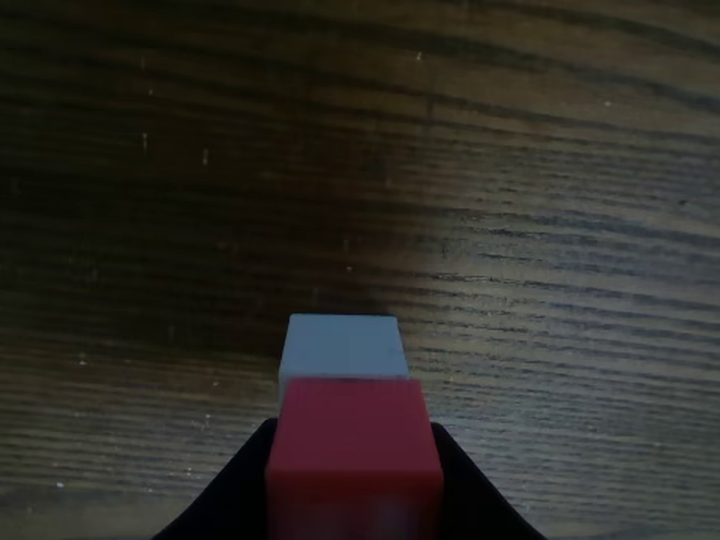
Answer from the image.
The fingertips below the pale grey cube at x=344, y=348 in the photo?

yes

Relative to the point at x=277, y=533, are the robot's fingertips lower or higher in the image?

higher

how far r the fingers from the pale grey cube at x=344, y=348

2.0cm

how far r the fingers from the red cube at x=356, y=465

2.8cm

